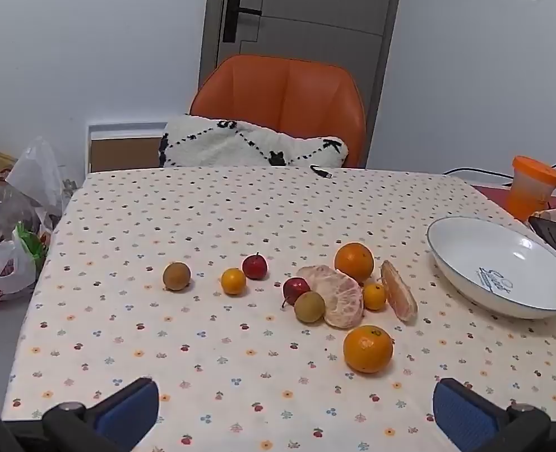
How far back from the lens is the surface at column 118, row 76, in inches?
65in
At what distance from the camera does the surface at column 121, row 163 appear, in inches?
68in
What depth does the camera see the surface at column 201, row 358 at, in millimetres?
314mm
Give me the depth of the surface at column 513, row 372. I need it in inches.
13in
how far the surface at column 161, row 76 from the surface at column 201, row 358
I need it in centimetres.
167cm
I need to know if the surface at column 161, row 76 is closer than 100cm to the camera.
no
